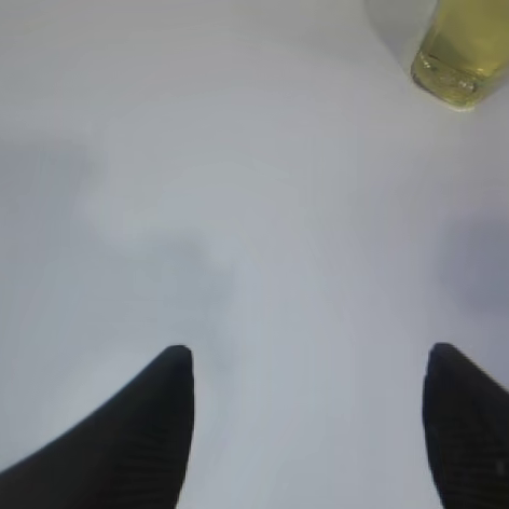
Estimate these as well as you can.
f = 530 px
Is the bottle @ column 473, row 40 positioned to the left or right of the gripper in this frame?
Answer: right
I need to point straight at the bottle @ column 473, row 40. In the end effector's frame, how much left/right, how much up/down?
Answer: right 4 in, then up 3 in
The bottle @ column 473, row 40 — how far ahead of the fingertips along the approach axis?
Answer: about 10 in
